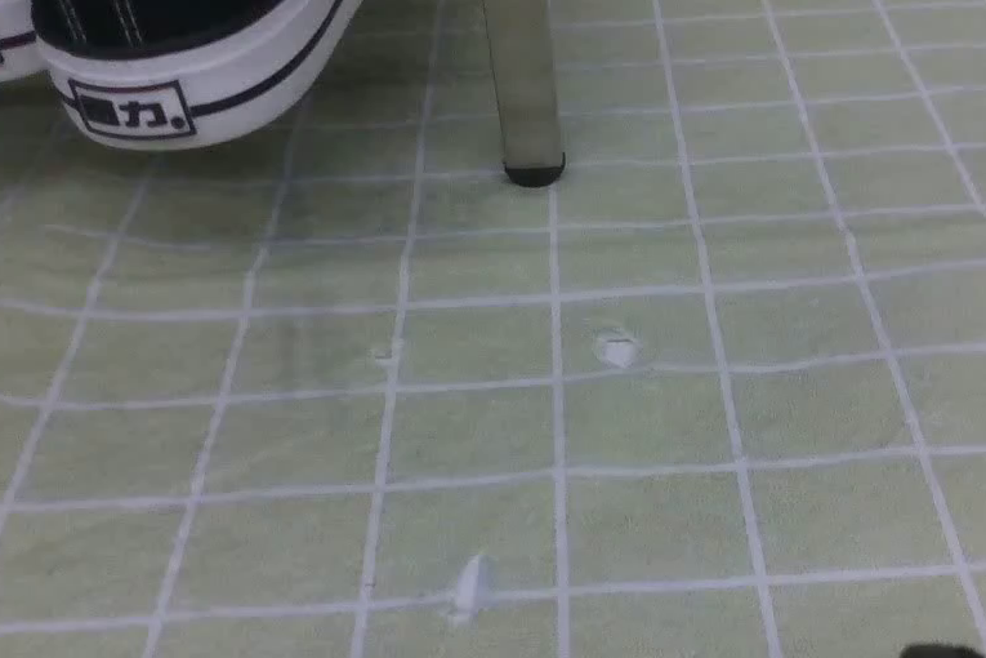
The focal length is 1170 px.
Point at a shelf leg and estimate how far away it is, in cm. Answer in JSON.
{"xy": [522, 92], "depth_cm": 38.1}
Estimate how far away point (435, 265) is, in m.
0.38
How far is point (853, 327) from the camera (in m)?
0.35
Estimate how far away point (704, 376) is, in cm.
33.6
